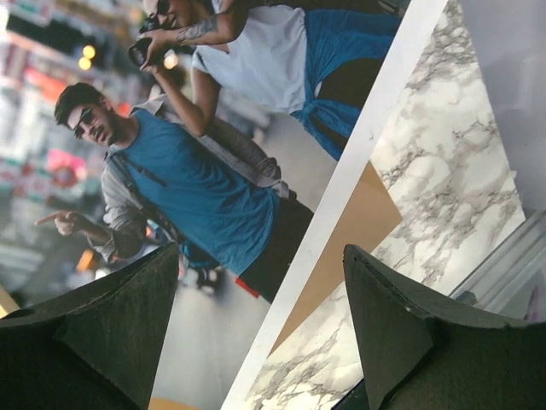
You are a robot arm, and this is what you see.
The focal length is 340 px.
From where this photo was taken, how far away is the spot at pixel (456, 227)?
47.4 centimetres
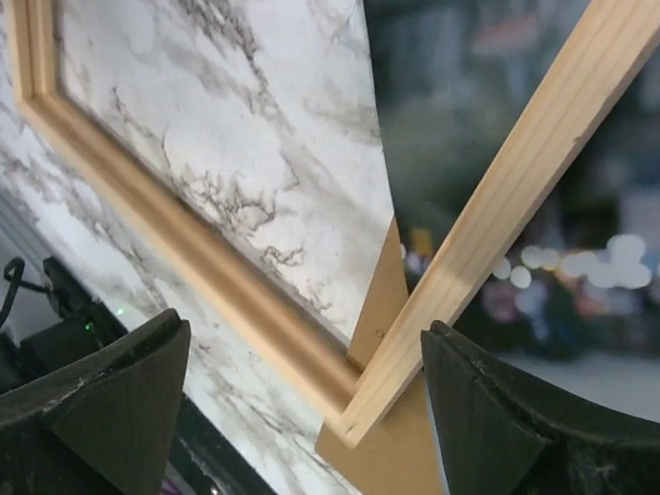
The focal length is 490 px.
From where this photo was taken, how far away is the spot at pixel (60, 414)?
7.8 centimetres
